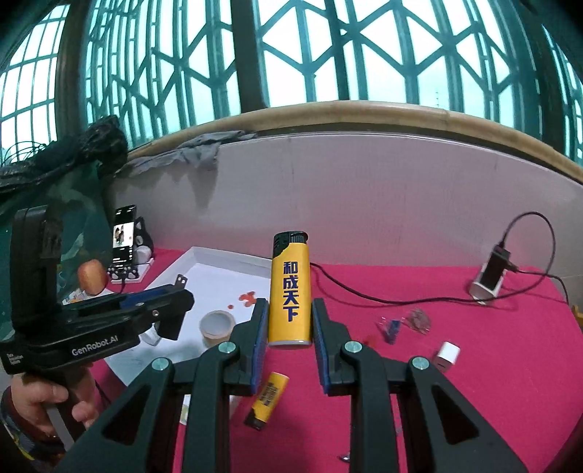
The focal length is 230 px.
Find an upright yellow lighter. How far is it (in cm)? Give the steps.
Location: (289, 291)
Endpoints: (270, 289), (311, 289)
Size in pixels = 311 - 270 = 41 px
Real size ≈ 2.3 cm
Depth = focal length · real size / size in pixels = 230 · 2.3 / 41 = 12.9 cm
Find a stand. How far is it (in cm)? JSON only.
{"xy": [143, 253], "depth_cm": 47.2}
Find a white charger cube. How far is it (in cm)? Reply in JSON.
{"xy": [447, 355], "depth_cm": 20.4}
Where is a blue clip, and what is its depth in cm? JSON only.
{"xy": [392, 329], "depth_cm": 25.9}
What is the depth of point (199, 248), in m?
0.45
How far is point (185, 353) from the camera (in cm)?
28.1
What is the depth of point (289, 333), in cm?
10.5
